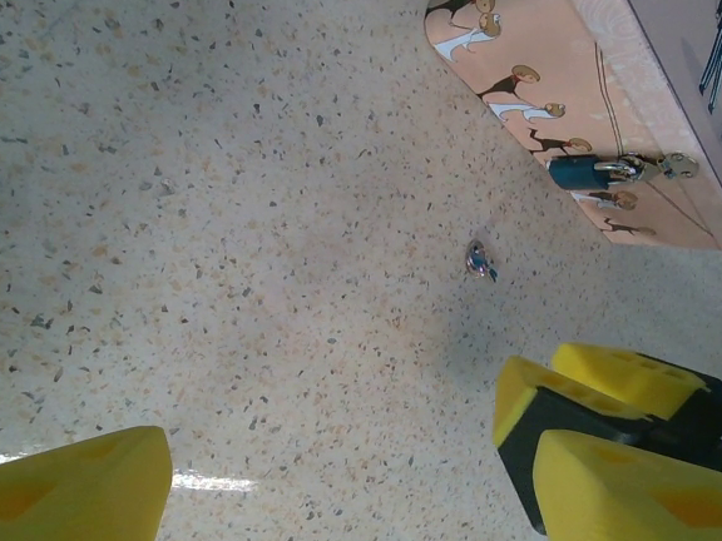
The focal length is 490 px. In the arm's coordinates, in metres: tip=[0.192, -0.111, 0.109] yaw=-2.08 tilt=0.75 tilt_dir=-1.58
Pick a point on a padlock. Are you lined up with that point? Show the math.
Padlock: pixel (596, 170)
Spot straight below the gripper: (172, 339)
Gap right in the image: about 0.210 m
Gap up in the image: about 0.065 m
Image right, in the arm's axes = (cos(yaw), sin(yaw)) = (cos(-2.08), sin(-2.08)) = (-0.487, -0.873)
Image up, in the arm's axes = (-sin(yaw), cos(yaw)) = (0.873, -0.487)
Move = gap right * image right + gap up * image up = 0.210 * (-0.487, -0.873) + 0.065 * (0.873, -0.487) = (-0.046, -0.215) m
Target = tip + move = (0.192, -0.111) + (-0.046, -0.215) = (0.146, -0.326) m
Length of the move = sqrt((-0.046)^2 + (-0.215)^2) = 0.220 m
Lined up (within 0.02 m)? 0.220 >= 0.02, so no
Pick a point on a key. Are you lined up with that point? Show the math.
Key: pixel (480, 261)
Spot straight below the gripper: (172, 339)
Gap right in the image: about 0.165 m
Gap up in the image: about 0.016 m
Image right, in the arm's axes = (cos(yaw), sin(yaw)) = (cos(-2.08), sin(-2.08)) = (-0.487, -0.873)
Image up, in the arm's axes = (-sin(yaw), cos(yaw)) = (0.873, -0.487)
Move = gap right * image right + gap up * image up = 0.165 * (-0.487, -0.873) + 0.016 * (0.873, -0.487) = (-0.066, -0.152) m
Target = tip + move = (0.192, -0.111) + (-0.066, -0.152) = (0.126, -0.263) m
Length of the move = sqrt((-0.066)^2 + (-0.152)^2) = 0.166 m
Lined up (within 0.02 m)? 0.166 >= 0.02, so no
